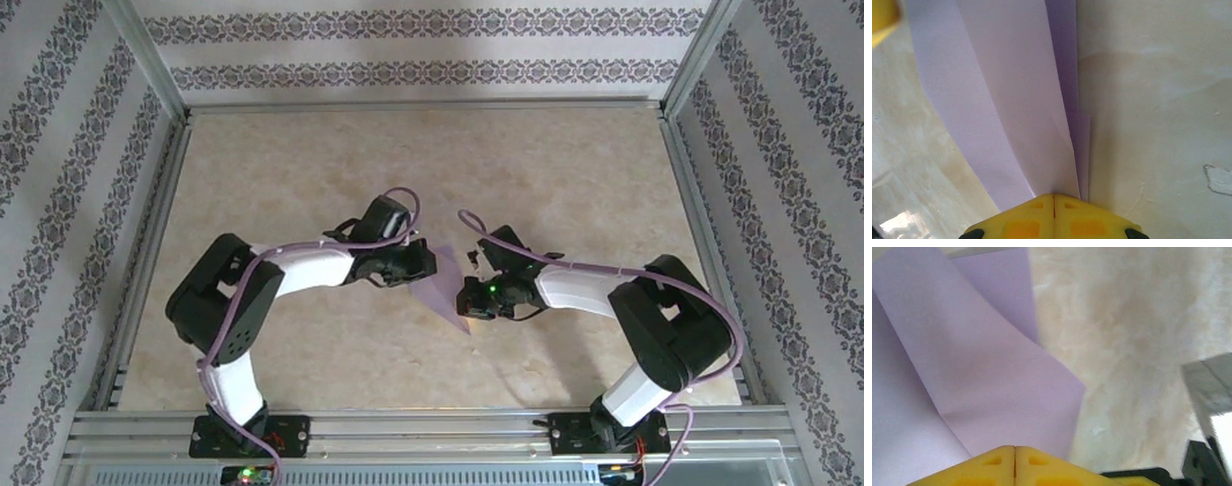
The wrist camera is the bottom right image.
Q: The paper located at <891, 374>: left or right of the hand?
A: Looks like left.
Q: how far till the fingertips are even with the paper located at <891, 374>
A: About 0.013 m, forward only.
